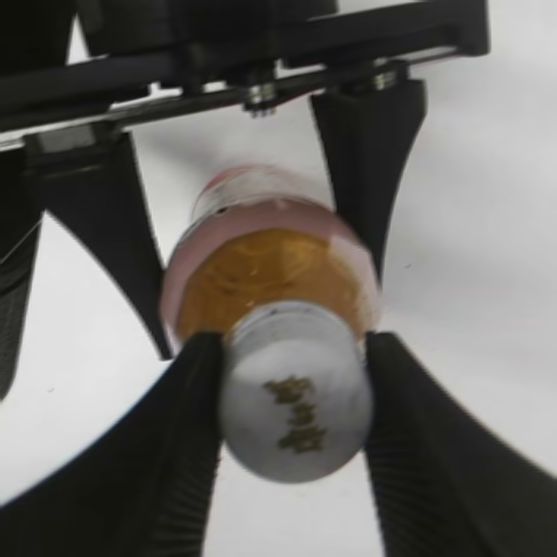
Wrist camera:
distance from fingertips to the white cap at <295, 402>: 21 millimeters
